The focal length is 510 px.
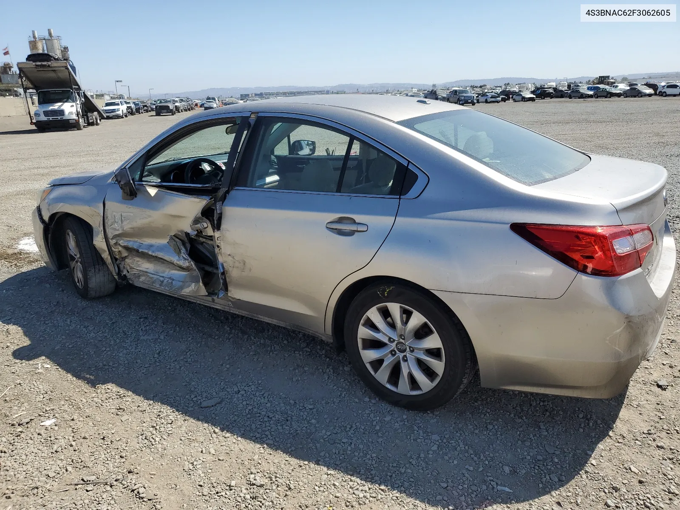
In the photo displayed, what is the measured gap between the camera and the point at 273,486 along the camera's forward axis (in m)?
2.48

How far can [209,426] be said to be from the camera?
2.95 meters

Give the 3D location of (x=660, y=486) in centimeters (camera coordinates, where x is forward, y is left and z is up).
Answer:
(234, -148, -107)

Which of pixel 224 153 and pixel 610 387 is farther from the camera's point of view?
pixel 224 153

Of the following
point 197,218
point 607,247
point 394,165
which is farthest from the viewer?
point 197,218

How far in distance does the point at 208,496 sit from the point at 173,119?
4567cm

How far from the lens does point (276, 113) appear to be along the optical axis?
134 inches

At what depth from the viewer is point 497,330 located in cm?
252

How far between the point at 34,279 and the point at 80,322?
57.7 inches

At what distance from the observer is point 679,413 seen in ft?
9.30

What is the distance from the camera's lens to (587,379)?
8.09 feet

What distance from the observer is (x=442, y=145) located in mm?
2861

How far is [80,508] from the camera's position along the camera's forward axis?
2.39 m

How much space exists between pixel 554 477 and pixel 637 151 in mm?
12354

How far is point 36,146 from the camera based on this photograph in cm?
2089

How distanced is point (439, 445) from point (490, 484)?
1.14 ft

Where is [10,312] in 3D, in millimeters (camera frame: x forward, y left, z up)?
(4562, 2971, -516)

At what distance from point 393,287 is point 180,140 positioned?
7.36 feet

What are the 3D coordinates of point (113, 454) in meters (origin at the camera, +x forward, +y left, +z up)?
(2.74, 1.23, -1.08)

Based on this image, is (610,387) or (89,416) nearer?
(610,387)

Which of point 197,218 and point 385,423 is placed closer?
point 385,423

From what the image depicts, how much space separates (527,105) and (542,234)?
47.9 metres

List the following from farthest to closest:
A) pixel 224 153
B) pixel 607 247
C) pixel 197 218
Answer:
pixel 224 153
pixel 197 218
pixel 607 247
